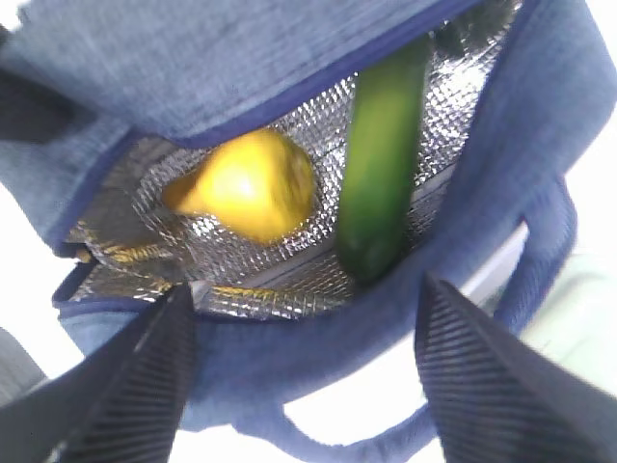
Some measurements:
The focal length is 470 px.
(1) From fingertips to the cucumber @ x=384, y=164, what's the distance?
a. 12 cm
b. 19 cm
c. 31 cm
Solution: a.
